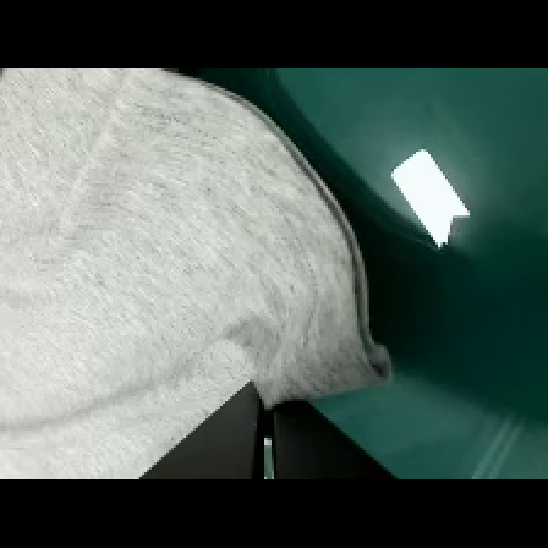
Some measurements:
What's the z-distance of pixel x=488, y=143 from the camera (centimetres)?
13.1 cm
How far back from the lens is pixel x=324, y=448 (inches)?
4.6 in
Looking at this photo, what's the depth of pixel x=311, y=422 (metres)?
0.130 m
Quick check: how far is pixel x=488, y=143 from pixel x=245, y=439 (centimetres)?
8.8 cm
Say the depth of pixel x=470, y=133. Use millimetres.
132 mm
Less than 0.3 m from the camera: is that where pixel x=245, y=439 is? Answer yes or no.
Yes
